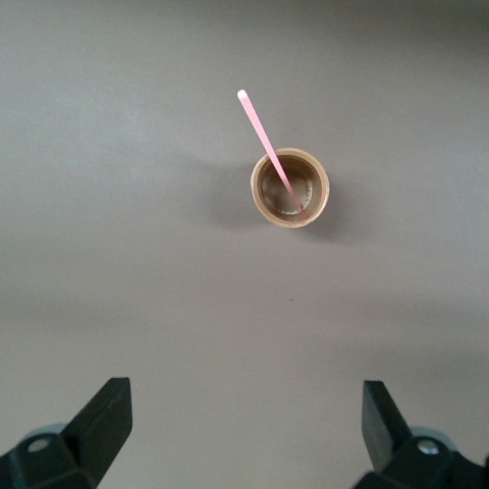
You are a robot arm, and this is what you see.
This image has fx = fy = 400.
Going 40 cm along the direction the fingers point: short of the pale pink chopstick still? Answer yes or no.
No.
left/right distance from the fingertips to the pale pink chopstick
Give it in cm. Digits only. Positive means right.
0.9
